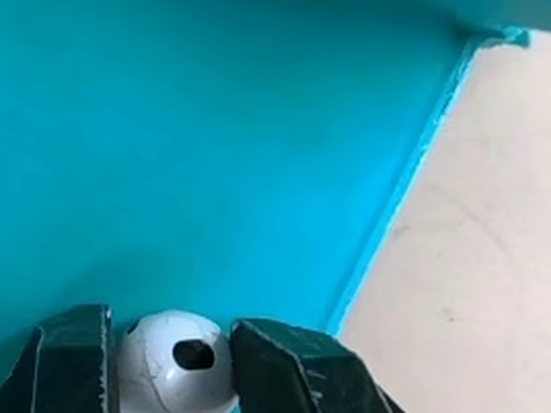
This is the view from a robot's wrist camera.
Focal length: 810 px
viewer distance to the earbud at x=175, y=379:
9 cm
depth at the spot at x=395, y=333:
12 cm
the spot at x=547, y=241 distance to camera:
13 cm
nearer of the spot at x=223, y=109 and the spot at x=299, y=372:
the spot at x=299, y=372
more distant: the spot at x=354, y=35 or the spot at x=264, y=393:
the spot at x=354, y=35
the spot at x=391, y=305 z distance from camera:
12 cm
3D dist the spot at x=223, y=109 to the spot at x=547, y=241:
6 cm
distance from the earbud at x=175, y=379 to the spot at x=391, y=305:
4 cm
